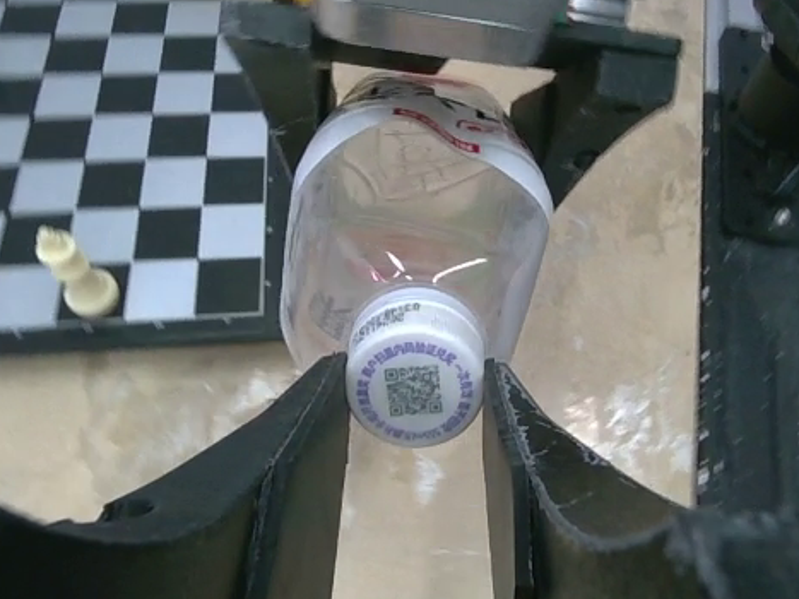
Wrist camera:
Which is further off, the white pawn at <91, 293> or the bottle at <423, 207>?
Looks like the white pawn.
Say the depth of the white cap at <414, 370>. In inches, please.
5.3 in from the camera.
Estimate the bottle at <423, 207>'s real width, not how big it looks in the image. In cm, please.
Something like 6.9 cm.
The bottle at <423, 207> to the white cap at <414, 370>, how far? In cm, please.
~5.2 cm
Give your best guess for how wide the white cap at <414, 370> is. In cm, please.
Looks like 2.7 cm.
